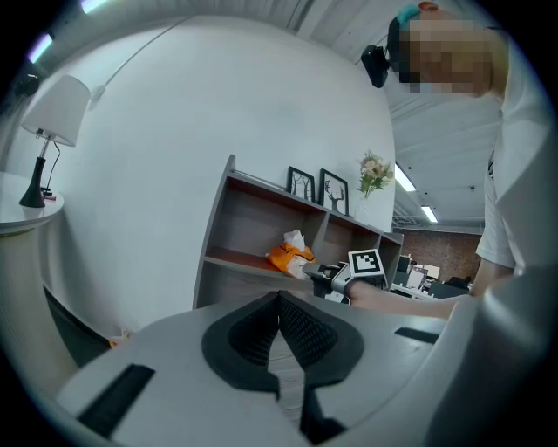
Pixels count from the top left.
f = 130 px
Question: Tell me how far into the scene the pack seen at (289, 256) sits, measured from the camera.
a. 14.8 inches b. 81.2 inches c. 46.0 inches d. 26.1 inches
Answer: a

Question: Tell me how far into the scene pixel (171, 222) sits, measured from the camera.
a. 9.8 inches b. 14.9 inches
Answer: b

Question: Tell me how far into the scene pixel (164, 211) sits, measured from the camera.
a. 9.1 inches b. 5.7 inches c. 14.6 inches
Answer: c

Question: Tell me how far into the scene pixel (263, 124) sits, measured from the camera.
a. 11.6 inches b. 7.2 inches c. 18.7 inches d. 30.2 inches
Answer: c

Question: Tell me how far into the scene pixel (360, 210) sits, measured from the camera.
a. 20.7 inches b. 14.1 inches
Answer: a

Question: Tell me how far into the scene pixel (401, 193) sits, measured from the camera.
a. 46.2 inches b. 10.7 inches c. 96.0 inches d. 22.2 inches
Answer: c

